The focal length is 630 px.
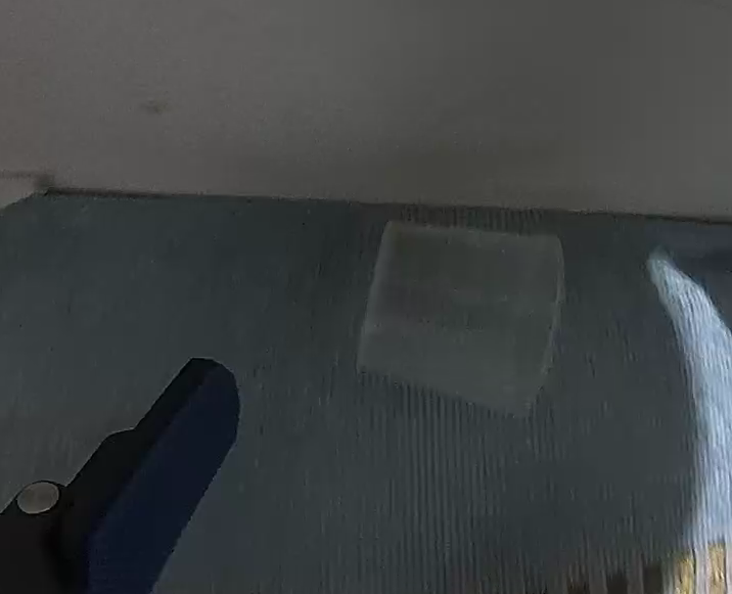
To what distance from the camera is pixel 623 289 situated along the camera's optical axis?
0.507 feet

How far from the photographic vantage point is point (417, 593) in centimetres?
13.0

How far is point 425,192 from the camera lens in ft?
0.421

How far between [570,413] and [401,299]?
5.0 centimetres

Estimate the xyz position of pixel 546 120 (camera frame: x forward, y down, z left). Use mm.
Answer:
(99, -29, -30)

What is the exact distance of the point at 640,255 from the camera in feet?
0.516

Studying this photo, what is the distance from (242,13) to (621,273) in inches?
4.74

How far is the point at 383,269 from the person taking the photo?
144mm

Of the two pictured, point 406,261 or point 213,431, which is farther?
point 406,261

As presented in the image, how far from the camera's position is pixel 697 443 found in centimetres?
14.8

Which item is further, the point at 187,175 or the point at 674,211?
the point at 674,211

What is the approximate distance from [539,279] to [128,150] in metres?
0.099

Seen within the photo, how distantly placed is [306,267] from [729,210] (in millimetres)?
107

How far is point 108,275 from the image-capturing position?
13.3cm

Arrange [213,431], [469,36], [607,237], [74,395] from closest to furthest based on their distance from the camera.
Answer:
[469,36], [213,431], [74,395], [607,237]

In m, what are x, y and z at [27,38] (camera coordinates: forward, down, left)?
(0.076, -0.033, 0.051)

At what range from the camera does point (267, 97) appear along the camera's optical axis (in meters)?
0.093

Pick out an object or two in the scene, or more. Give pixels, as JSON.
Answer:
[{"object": "small clear plastic box", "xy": [462, 325]}]
